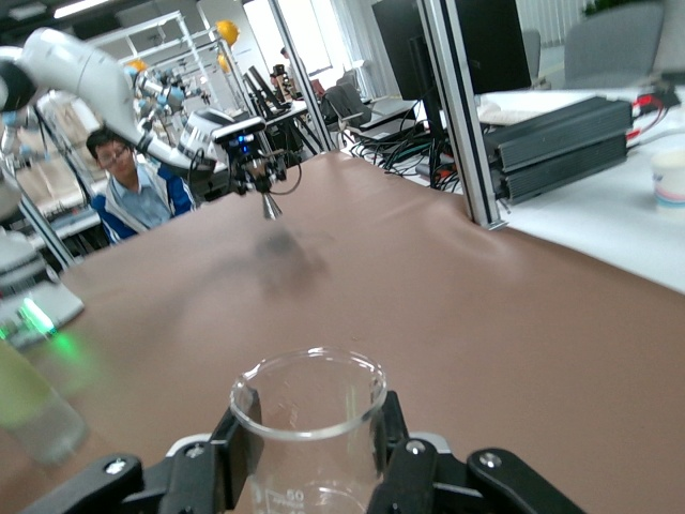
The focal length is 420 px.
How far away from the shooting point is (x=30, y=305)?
1002mm

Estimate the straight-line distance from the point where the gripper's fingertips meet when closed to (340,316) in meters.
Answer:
0.50

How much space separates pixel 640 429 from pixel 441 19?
55.8cm

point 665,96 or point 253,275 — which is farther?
point 665,96

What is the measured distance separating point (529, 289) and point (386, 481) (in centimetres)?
52.1

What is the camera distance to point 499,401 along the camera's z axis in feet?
1.39

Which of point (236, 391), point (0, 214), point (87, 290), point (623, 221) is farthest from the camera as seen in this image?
point (87, 290)

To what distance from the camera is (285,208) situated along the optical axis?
129.8 cm

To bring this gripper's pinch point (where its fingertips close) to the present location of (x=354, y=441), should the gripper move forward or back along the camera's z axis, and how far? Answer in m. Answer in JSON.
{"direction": "back", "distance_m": 0.035}

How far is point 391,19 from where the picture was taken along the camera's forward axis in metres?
1.26

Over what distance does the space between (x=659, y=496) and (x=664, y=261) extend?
326 millimetres

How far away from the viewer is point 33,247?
103.0 centimetres

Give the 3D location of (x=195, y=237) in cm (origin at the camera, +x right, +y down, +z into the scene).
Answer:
(-49.7, -7.1, 137.3)

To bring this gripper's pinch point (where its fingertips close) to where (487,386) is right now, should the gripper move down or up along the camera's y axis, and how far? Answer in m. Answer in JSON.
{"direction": "down", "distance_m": 0.078}

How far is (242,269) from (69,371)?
40.2 centimetres

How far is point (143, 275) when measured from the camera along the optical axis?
3.951 ft

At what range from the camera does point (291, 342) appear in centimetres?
64.3

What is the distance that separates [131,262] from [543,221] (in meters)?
1.25

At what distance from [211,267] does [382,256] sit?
1.648ft

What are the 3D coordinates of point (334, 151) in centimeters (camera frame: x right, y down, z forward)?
(-4.6, -46.3, 179.3)

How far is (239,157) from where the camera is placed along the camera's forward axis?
806mm

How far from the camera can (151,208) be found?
216.0 centimetres

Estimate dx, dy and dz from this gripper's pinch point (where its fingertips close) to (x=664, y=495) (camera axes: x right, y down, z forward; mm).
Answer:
(246, 115, 141)

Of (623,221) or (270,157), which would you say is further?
(270,157)

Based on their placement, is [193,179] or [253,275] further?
[253,275]

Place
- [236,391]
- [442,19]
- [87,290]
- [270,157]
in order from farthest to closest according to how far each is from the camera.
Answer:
[87,290] → [270,157] → [442,19] → [236,391]

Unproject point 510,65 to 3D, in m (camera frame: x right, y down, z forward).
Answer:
(0.405, -0.474, 1.011)
